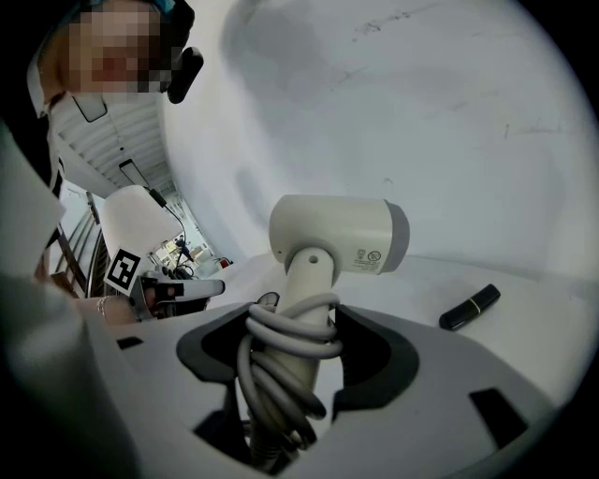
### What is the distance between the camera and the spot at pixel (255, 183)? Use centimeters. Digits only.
39.0

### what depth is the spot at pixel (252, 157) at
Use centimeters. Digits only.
33.2

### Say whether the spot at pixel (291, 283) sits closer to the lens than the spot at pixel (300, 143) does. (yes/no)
yes

